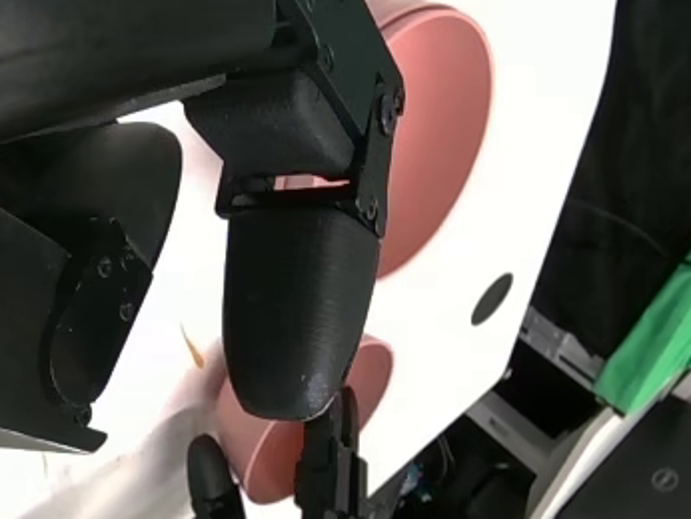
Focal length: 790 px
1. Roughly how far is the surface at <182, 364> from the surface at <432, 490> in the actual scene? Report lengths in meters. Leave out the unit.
1.565
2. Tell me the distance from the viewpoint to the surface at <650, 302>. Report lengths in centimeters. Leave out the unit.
109.3
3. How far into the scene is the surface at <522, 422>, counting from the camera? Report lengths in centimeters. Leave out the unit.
155.2
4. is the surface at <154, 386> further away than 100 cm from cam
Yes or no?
No.
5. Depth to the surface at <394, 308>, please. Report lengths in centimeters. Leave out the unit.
58.7
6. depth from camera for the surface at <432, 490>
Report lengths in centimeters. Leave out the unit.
188.3
